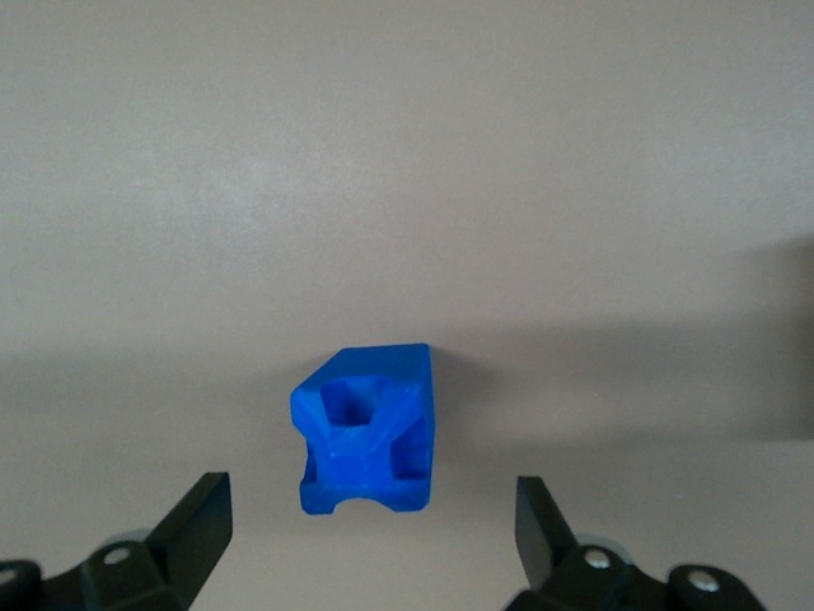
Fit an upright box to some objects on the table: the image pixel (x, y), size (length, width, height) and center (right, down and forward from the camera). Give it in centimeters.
blue plastic block: [365, 419], [4.7, 4.5, 9.1], [-1.3, 4.4, 20.1] cm

